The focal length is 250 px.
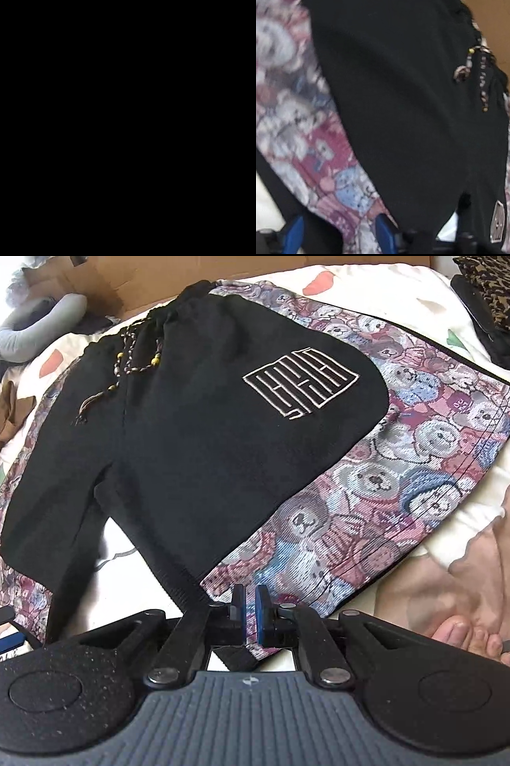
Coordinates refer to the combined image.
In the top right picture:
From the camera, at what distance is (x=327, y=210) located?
7.30 inches

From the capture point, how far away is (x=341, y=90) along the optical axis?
0.212 m

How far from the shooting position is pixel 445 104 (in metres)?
0.311

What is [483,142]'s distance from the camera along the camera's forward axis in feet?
1.286

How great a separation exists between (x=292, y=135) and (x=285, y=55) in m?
0.065

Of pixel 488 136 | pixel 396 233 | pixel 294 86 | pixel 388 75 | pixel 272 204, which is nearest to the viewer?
pixel 396 233

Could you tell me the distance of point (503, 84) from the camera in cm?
55.4

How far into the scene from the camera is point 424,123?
0.267 meters

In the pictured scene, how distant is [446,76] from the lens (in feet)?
1.096

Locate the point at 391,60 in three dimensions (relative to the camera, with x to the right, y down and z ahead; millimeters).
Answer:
(10, -68, 252)

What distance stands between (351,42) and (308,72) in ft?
0.173

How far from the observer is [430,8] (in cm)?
35.8

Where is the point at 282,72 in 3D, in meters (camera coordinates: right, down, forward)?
(-0.076, -0.045, 0.183)

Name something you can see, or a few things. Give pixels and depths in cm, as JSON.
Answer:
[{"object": "shorts", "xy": [392, 74], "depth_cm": 24.8}]

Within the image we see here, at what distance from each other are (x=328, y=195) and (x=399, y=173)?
0.071 meters

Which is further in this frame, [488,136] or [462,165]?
[488,136]

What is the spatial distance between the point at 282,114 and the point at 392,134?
0.328 ft

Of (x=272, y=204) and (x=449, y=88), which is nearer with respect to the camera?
(x=272, y=204)
